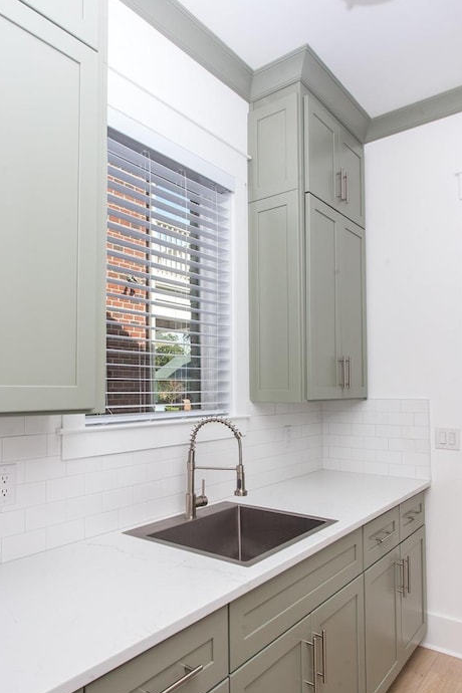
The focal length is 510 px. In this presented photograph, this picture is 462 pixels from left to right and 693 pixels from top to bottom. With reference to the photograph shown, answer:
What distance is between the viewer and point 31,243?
122 cm

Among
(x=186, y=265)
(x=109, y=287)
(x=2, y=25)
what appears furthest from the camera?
(x=186, y=265)

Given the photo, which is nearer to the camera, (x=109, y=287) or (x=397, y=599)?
(x=109, y=287)

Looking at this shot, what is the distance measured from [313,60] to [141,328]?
5.22ft

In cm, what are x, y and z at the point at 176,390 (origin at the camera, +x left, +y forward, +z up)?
(25, 225, -20)

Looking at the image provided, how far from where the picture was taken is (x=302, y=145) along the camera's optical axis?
2526 mm

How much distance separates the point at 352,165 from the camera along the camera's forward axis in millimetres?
3029

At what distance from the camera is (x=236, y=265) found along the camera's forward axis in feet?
8.43

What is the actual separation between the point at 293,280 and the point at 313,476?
1.16 meters

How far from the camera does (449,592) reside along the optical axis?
2.74m

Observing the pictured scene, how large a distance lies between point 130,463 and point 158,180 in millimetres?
1217

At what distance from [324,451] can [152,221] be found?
183 cm

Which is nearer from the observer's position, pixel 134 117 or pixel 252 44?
pixel 134 117

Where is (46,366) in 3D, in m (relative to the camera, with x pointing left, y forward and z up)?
(0.46, 1.23, -0.05)

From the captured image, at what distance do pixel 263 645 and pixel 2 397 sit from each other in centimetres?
98

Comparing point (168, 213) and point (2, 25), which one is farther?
point (168, 213)

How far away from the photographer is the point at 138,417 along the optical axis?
201 centimetres

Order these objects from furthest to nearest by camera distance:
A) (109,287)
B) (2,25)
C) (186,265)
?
(186,265)
(109,287)
(2,25)

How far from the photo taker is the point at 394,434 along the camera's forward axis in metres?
2.98

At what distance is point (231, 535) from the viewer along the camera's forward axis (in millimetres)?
2131

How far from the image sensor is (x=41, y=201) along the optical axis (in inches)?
49.1

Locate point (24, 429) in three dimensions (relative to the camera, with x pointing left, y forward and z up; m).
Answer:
(0.64, 1.52, -0.26)

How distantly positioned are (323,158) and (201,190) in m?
0.69
